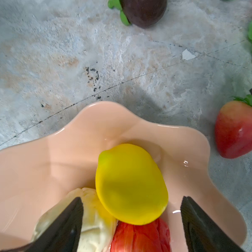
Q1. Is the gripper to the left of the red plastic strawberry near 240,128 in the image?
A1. Yes

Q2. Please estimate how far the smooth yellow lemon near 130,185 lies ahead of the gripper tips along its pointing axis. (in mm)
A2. That'd be 21 mm.

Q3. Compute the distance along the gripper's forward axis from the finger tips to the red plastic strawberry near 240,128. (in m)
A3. About 0.085 m along the axis.

